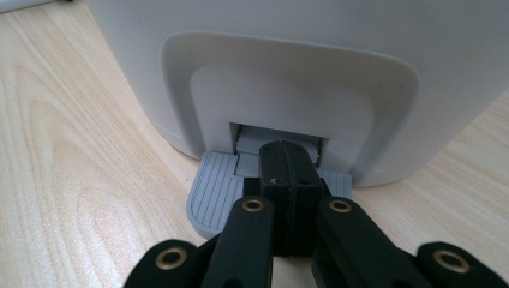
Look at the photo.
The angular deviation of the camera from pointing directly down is 37°.
